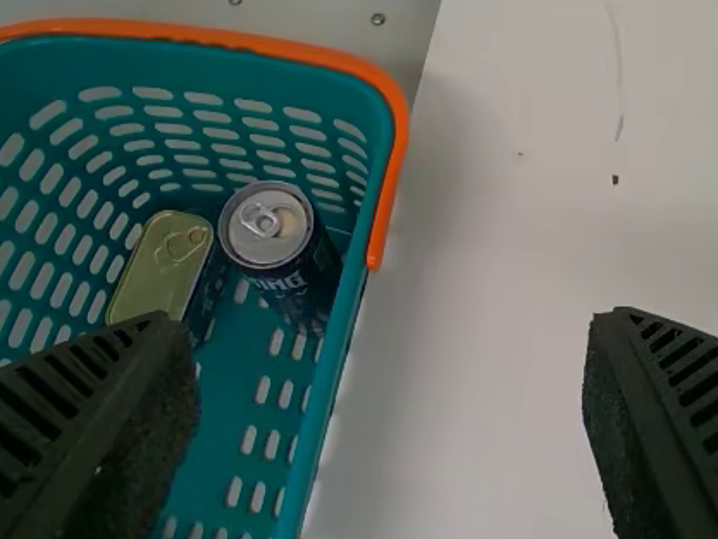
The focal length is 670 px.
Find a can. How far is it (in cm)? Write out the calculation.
Location: (272, 235)
Opposite edges: (254, 284), (323, 227)
Apparent size = √((323 − 254)² + (284 − 227)²) = 89 px
True size ≈ 5.1 cm
Depth = focal length × true size / apparent size = 670 × 5.1 / 89 = 38.4 cm
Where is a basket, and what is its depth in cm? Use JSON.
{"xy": [66, 131], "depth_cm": 44.0}
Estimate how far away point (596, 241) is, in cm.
38.4
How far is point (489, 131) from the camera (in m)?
0.409
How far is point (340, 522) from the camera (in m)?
0.339
